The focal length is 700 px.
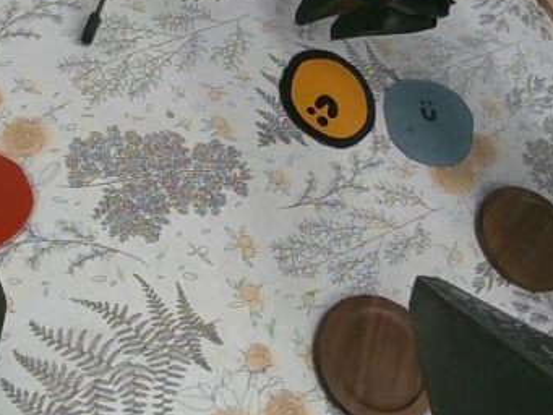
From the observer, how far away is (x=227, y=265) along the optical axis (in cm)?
47.0

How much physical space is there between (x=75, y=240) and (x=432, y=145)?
302 mm

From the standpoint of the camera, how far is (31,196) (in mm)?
438

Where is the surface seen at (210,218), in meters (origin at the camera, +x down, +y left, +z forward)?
(0.007, 0.047, 0.481)

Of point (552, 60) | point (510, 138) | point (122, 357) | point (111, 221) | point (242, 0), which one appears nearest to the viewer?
point (122, 357)

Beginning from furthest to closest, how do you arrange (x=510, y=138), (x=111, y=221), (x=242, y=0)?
(x=510, y=138), (x=242, y=0), (x=111, y=221)

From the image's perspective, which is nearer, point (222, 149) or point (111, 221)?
point (111, 221)

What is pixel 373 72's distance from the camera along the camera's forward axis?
1.961 feet

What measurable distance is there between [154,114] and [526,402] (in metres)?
0.432

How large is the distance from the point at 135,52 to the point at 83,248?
16.5cm

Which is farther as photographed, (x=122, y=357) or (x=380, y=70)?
(x=380, y=70)

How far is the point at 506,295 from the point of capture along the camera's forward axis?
1.784 feet

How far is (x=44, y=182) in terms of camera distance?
448 millimetres

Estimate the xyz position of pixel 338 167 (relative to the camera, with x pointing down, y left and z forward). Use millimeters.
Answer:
(-30, -46, 540)

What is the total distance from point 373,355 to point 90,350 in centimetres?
18.7

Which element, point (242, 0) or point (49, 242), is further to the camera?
point (242, 0)

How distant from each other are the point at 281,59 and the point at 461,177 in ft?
0.573

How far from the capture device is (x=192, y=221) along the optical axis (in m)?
0.475

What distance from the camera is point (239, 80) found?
0.543m

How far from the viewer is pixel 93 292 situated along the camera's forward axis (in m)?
0.428

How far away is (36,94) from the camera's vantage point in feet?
1.552

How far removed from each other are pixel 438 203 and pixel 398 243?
0.058 meters

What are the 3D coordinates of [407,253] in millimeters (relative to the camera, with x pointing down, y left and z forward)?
(34, -96, 529)
